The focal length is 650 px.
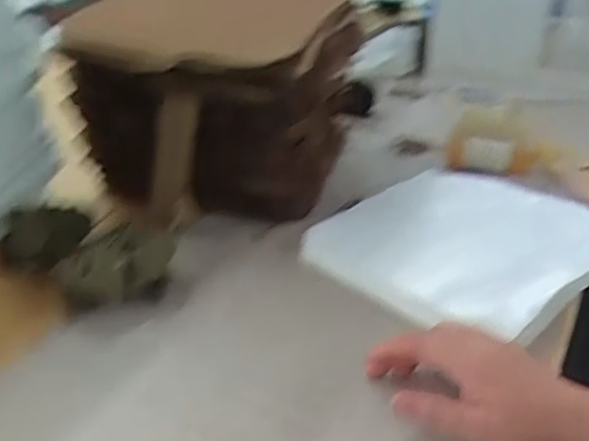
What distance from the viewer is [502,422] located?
1.361 feet

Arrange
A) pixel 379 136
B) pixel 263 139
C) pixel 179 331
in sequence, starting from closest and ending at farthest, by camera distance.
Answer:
pixel 179 331 → pixel 263 139 → pixel 379 136

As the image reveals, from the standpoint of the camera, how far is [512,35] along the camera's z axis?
43.11 inches

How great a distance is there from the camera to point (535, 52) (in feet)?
3.654

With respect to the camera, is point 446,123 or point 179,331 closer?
point 179,331

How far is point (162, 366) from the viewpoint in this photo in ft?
1.545

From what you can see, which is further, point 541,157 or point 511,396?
point 541,157

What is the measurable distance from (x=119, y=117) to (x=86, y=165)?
0.064 metres

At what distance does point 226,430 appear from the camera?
16.48 inches

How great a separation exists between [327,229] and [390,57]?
0.516 m

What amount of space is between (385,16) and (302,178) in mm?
564

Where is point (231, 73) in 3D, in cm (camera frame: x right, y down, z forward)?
(-5.3, -12.4, 54.4)

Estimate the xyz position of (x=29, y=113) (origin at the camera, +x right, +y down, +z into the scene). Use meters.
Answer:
(-0.267, -0.108, 0.641)

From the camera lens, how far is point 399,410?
0.429m

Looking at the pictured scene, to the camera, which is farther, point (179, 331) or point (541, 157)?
point (541, 157)

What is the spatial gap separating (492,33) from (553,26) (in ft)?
0.369

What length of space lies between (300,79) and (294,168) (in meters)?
0.150

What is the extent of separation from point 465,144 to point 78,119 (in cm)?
45.9

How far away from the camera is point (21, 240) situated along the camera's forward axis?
0.561 metres

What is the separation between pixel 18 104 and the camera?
0.631m

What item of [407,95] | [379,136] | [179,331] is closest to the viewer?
[179,331]

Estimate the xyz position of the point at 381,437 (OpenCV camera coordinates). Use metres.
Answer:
(0.056, 0.140, 0.421)

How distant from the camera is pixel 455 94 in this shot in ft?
3.356
